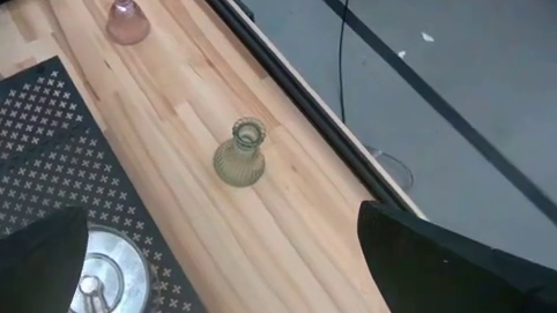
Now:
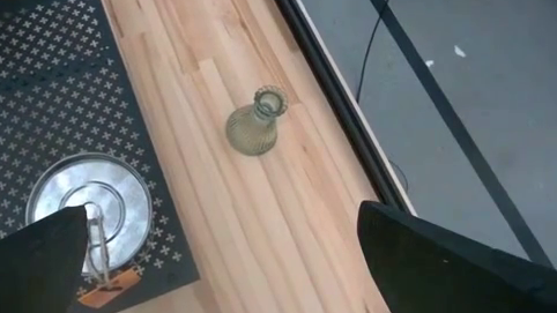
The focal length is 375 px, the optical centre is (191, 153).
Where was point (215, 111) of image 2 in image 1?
[200, 151]
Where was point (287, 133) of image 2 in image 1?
[273, 157]
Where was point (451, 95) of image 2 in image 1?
[430, 79]
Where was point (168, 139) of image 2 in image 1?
[160, 188]
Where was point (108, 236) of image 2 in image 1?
[110, 305]
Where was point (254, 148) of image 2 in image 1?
[245, 178]
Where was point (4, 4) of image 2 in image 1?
out of view
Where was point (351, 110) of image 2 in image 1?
[331, 122]
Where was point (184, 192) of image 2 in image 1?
[186, 236]
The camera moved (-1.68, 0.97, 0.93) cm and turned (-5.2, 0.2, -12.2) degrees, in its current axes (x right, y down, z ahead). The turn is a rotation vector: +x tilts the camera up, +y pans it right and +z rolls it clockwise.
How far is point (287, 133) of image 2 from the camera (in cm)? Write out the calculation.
Same point in image 1: (273, 157)
Lens distortion: small
Corrected for the turn = (273, 157) rotated by (5.2, -0.2, 12.2) degrees = (273, 140)
Disparity in x = 273 - 287 = -14 px
Pixels from centre = 273 - 191 = 82 px
Depth = (focal length * move right - pixels from centre * move ahead) / disparity = (375 * (-1.68) - 82 * 0.93) / (-14) = (-630 - 76.26) / (-14) = -706.26 / (-14) = 50.4 cm
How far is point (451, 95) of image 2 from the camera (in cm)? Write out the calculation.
Same point in image 1: (430, 79)
Lens distortion: small
Corrected for the turn = (430, 79) rotated by (5.2, -0.2, 12.2) degrees = (446, 97)
Disparity in x = 446 - 451 = -5 px, too small to triangulate
Depth ~ 159.2 cm
